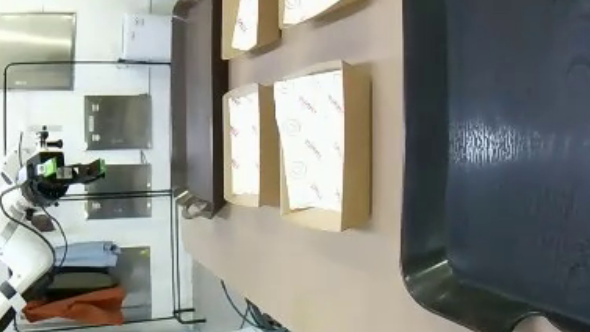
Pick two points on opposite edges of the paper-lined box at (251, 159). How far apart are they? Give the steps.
Real size: about 14.2 cm
Endpoints: (250, 86), (252, 205)
Size in the image = sqrt((252 - 250)^2 + (205 - 86)^2) = 119 px
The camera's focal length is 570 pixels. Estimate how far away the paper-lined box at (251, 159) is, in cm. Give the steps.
Depth = focal length * real size / size in the image = 570 * 14.2 / 119 = 68.0 cm
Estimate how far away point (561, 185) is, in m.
0.280
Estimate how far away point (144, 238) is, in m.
4.181
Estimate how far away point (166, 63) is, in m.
4.006
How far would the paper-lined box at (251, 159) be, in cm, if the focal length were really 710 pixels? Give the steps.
Depth = focal length * real size / size in the image = 710 * 14.2 / 119 = 84.7 cm
